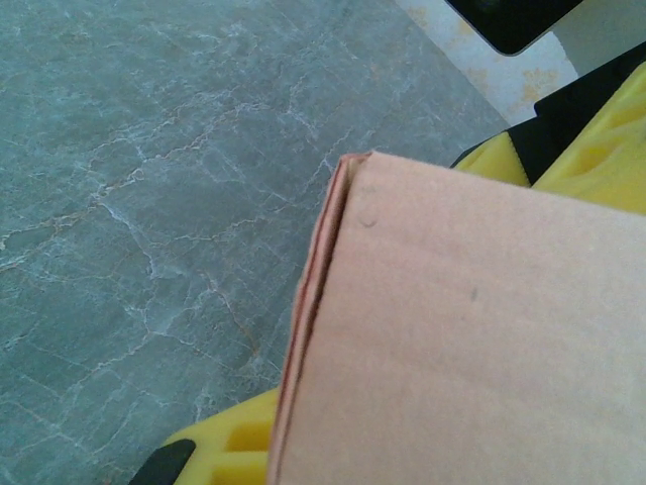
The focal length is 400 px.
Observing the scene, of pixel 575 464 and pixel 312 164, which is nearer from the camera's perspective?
pixel 575 464

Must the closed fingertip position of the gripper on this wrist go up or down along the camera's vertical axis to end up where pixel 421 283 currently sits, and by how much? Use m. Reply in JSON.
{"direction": "up", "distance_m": 0.030}

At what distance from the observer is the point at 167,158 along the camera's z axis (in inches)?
7.71

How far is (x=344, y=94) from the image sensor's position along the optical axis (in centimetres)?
32.5

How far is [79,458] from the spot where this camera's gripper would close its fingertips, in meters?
0.083

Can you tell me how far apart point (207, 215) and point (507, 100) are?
0.560 m

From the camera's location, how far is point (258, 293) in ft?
0.595

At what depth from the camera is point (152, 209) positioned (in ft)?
0.579

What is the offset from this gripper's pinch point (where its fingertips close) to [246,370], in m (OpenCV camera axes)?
(-0.030, 0.016, 0.066)

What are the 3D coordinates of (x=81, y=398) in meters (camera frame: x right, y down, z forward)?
(-0.076, 0.050, 0.126)

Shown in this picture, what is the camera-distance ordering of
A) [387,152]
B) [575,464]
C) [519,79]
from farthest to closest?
[519,79]
[387,152]
[575,464]

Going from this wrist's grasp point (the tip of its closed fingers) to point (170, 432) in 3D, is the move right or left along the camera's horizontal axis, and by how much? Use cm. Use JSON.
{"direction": "left", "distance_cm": 5.1}

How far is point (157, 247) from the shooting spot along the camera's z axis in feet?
0.552

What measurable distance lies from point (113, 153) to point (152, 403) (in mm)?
113

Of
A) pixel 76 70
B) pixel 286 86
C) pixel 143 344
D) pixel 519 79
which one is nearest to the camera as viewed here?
pixel 143 344

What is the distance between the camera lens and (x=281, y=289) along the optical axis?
189 mm

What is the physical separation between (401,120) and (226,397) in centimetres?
28.4

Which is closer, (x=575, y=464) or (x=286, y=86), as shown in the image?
(x=575, y=464)

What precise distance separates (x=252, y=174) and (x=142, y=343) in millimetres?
110

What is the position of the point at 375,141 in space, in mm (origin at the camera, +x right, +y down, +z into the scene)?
(45, -79, 310)

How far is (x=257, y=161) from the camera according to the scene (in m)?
0.229

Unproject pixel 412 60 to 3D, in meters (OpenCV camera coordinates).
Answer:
(0.108, -0.210, 0.452)

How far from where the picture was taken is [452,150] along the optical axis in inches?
14.82

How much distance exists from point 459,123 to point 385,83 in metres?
0.101

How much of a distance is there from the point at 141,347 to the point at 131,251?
4.1 centimetres

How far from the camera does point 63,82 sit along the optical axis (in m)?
0.188

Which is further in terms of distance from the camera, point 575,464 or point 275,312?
point 275,312
